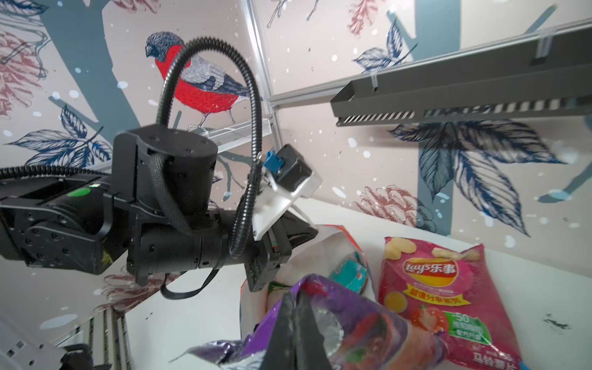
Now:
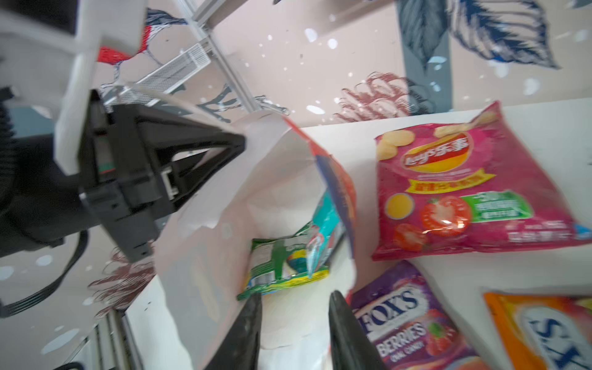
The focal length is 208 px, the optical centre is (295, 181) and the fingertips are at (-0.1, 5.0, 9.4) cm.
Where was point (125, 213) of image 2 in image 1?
[273, 267]
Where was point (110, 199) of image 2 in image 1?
[275, 260]
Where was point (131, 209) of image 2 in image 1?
[276, 266]
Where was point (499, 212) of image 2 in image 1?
[468, 333]
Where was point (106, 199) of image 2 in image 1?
[273, 260]
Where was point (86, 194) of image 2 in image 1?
[270, 255]
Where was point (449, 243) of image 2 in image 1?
[429, 345]
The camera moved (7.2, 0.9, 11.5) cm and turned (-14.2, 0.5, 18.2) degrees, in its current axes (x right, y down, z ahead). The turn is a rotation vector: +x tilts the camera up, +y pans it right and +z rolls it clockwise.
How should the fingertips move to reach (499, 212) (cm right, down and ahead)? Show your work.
Match in image 1: (468, 333)
Lens distortion: small
Corrected for the turn = (468, 333) rotated by (14.2, -0.5, -18.2) degrees = (475, 213)
Parallax in x = 475 - 499 = -24 px
Pixels from centre = 475 - 295 = 180 px
Depth = (focal length * move right - pixels from centre * move ahead) / parallax = (208 * 7.2 - 180 * 11.5) / (-24) = (1497.6 - 2070) / (-24) = -572.4 / (-24) = 23.8 cm
Right of the camera ≈ 23.5 cm
Down from the camera ≈ 3.3 cm
Offset = (right, down, depth) - fingertips = (23.5, 3.3, 23.8) - (-0.1, 5.0, 9.4) = (23.6, -1.7, 14.4) cm
Between the fingers? no
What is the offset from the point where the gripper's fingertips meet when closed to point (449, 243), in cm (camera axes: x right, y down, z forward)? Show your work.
Match in image 1: (429, 345)
Lens distortion: small, but non-square pixels can throw off triangulation
Depth by eye ≈ 25.6 cm
Right of the camera ≈ 19.0 cm
Down from the camera ≈ 7.1 cm
Offset = (right, down, depth) - fingertips = (19.0, 7.1, 25.6) - (-0.1, 5.0, 9.4) = (19.1, 2.1, 16.2) cm
Between the fingers? no
